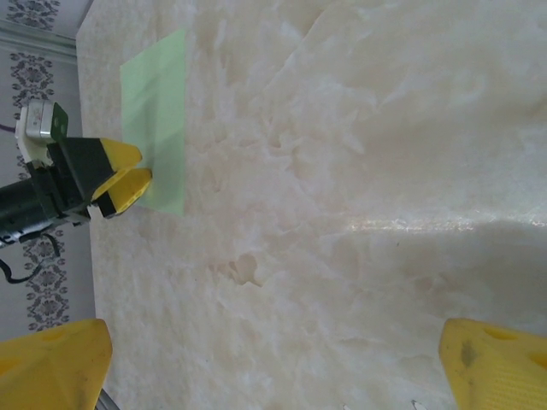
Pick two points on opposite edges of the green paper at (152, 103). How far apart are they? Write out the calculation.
Real span ≈ 19.7 cm
Edges: (152, 45), (152, 208)
Apparent span = 208 − 45 = 163 px
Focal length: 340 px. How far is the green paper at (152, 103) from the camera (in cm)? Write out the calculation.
Depth = focal length × real span ÷ apparent span = 340 × 19.7 ÷ 163 = 41.1 cm
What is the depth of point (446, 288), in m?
0.16
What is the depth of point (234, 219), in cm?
29.2
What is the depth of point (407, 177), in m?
0.17
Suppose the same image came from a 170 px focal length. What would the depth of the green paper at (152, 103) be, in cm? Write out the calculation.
Depth = focal length × real span ÷ apparent span = 170 × 19.7 ÷ 163 = 20.5 cm
